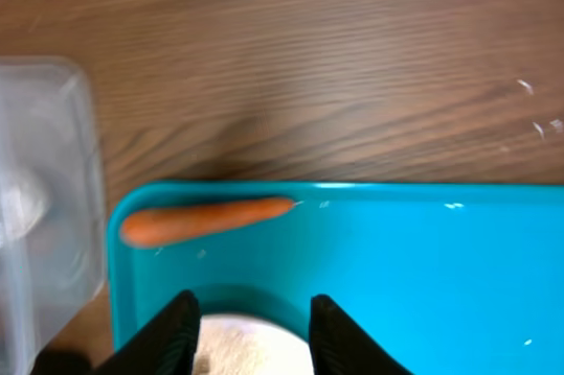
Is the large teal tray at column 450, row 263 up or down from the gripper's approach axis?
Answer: down
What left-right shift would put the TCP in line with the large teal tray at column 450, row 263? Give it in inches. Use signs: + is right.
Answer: 5.9
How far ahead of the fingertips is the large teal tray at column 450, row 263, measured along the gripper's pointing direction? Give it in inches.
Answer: 5.3
